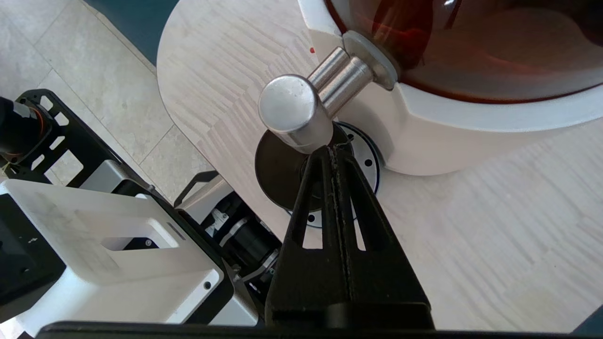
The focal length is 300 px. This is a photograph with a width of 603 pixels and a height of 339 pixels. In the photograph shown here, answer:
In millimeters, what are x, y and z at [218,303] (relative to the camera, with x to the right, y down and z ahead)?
(-122, 194, 431)

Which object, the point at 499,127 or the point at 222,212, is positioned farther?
the point at 222,212

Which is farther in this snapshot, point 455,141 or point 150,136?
point 150,136

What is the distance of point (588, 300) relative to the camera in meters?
0.299

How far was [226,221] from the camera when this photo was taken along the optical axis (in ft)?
3.200

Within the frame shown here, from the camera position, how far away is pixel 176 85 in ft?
1.426

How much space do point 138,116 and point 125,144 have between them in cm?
14.3

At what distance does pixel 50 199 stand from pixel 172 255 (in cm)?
14.8

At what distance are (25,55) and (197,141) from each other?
1834 millimetres

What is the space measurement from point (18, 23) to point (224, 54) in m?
1.944

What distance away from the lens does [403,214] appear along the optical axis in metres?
0.351

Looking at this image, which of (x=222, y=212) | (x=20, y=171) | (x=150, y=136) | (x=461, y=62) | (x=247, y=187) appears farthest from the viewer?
(x=150, y=136)

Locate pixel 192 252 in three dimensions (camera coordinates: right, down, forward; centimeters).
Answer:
(-16.2, 12.2, 44.0)

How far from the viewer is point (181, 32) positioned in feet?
1.448

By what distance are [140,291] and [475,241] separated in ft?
1.182

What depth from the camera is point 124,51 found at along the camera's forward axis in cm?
139.5

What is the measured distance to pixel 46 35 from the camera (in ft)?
5.044

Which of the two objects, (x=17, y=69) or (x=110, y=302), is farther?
(x=17, y=69)

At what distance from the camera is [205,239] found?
54.7 cm

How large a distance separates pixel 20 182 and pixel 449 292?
45.2cm

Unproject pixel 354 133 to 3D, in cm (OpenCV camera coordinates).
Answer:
(5.5, -3.8, 32.2)

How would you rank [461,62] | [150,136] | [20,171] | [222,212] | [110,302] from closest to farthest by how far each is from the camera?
[461,62]
[110,302]
[20,171]
[222,212]
[150,136]

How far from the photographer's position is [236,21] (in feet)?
1.379
